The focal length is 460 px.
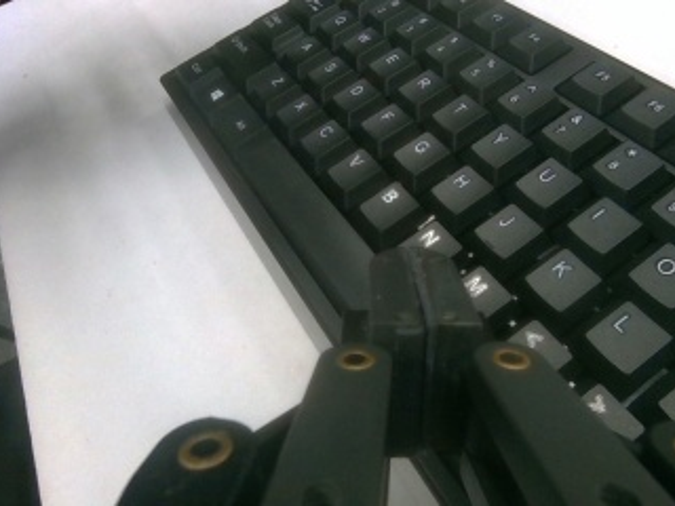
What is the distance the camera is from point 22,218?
0.20 meters

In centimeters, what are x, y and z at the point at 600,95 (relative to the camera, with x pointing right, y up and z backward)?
(7.9, 4.8, -13.3)

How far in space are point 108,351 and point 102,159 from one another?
0.10 metres

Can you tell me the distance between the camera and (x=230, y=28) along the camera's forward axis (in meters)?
0.24

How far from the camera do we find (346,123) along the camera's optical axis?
6.22 inches

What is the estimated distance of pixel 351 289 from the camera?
12.4 cm

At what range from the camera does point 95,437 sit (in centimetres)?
13.9

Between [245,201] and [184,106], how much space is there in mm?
62

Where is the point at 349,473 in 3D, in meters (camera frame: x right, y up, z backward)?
(0.001, -0.024, -0.049)

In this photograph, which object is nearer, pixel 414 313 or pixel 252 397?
pixel 414 313

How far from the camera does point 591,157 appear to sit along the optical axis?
0.413 feet

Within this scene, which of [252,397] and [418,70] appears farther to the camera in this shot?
[418,70]

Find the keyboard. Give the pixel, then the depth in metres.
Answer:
[574, 190], 0.119 metres

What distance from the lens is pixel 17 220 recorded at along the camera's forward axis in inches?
7.79

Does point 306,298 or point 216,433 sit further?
point 306,298

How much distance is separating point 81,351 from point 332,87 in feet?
0.41

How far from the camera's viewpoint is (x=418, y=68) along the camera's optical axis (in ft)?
0.53

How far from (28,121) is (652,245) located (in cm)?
27.1
